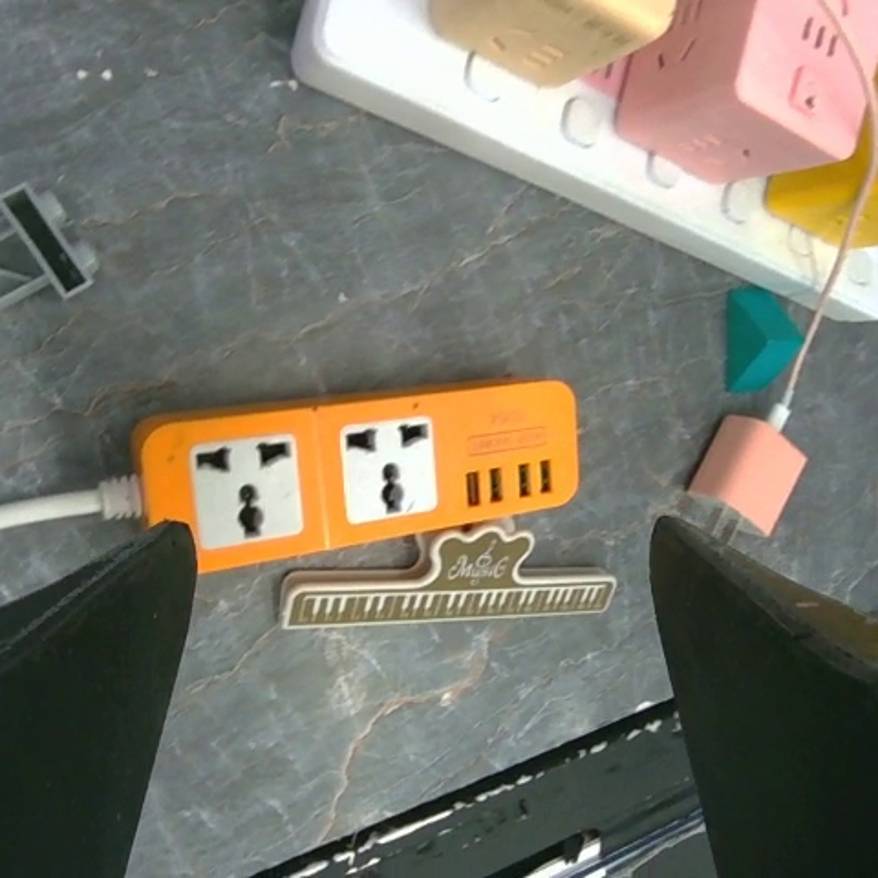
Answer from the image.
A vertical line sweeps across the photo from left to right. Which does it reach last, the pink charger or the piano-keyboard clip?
The pink charger.
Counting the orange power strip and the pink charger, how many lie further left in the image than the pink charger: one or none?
One.
